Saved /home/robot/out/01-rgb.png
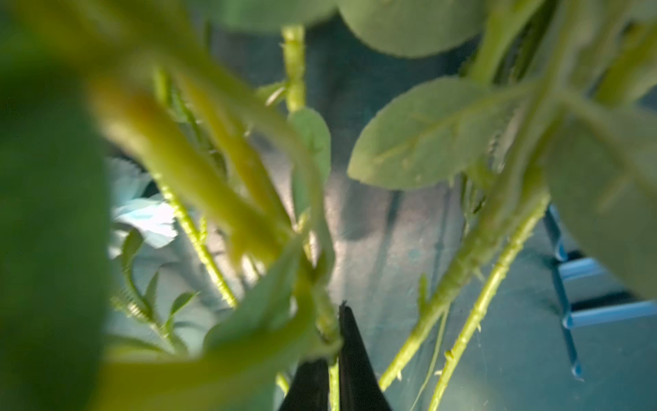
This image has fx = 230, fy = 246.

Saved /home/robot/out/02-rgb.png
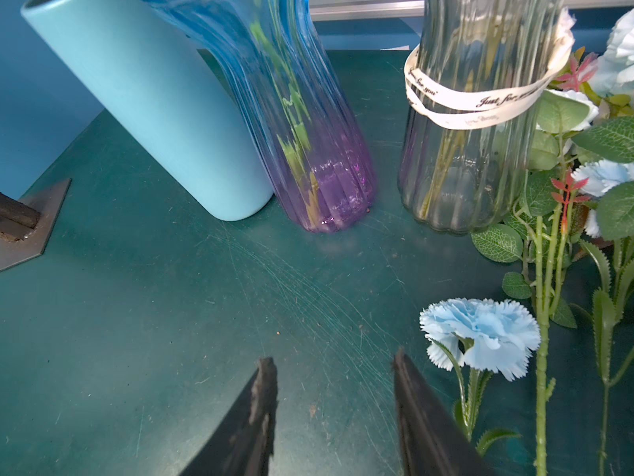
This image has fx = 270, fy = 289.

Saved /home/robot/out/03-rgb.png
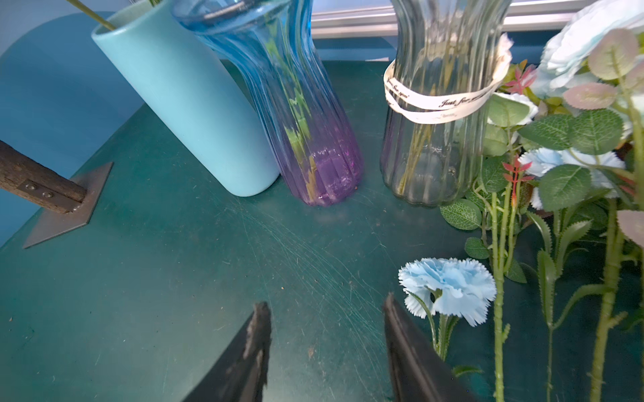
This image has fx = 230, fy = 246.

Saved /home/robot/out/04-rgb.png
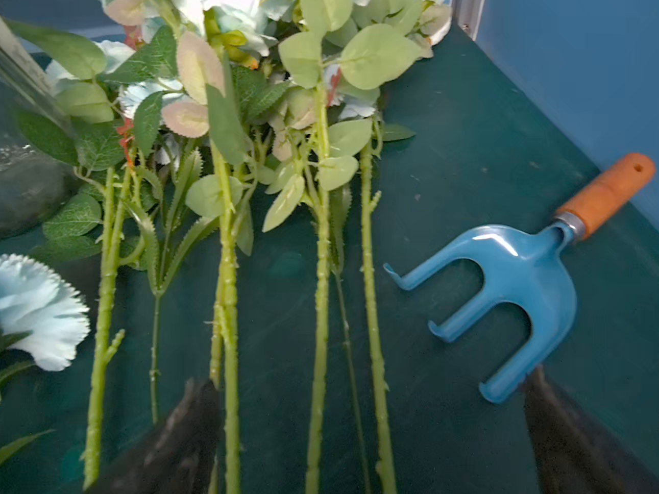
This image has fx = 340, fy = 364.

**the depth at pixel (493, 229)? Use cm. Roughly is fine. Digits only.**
21

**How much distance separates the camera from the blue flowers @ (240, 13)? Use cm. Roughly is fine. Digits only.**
23

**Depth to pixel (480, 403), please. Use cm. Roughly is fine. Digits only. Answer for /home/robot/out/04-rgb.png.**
17

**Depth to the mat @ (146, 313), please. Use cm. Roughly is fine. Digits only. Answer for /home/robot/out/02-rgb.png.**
32

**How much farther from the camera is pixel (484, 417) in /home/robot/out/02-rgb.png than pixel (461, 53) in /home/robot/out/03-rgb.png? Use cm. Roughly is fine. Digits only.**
5

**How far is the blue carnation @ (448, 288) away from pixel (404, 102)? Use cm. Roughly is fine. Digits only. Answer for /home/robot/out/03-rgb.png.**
14

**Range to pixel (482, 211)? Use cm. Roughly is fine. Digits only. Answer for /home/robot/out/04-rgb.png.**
24

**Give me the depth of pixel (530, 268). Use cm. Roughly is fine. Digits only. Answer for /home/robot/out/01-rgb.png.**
11

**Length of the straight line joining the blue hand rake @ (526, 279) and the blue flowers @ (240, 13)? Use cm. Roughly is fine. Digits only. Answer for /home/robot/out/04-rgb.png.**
24

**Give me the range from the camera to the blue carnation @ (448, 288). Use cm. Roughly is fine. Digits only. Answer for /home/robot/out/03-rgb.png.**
18

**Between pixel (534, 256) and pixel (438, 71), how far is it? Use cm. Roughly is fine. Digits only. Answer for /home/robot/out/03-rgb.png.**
20

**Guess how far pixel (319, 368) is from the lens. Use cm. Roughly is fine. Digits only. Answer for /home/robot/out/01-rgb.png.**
7

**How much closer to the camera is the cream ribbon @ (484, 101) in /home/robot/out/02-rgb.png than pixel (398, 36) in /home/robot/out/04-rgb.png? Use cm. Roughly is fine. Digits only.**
3

